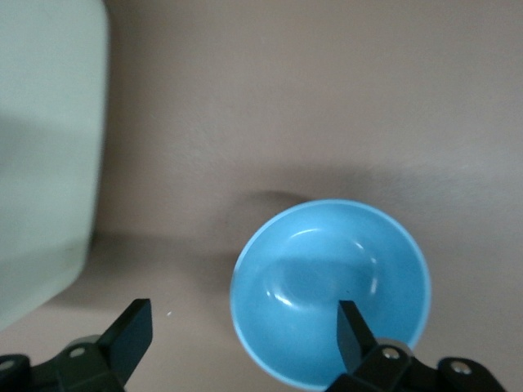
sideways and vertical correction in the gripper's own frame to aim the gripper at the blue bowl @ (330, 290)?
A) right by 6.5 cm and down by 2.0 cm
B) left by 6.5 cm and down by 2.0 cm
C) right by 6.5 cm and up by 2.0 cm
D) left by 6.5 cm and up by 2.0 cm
A
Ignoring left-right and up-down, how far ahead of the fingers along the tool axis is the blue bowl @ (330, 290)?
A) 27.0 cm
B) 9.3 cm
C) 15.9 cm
B
